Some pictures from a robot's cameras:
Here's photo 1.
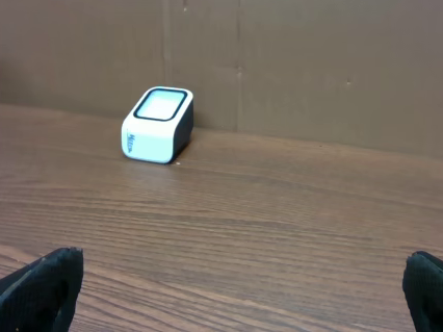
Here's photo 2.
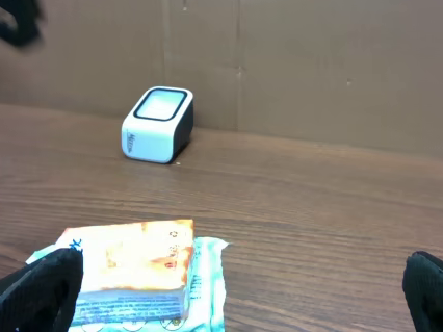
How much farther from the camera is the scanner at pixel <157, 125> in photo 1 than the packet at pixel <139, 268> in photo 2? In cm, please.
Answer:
35.4 centimeters
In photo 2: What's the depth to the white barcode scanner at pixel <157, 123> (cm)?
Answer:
About 52.2 centimeters
